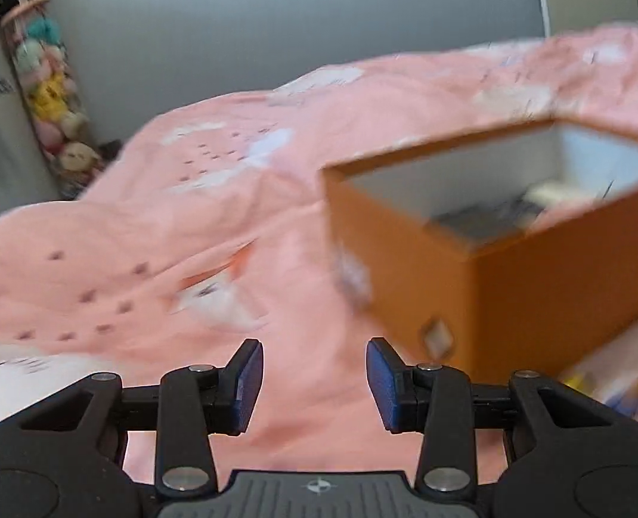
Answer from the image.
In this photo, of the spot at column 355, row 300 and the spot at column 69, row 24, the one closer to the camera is the spot at column 355, row 300.
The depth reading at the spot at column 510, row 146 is 45 cm.
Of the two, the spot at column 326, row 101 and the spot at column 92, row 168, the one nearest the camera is the spot at column 326, row 101.
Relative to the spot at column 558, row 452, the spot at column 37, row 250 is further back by 35 cm.
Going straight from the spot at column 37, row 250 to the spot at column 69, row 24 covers 193 cm.
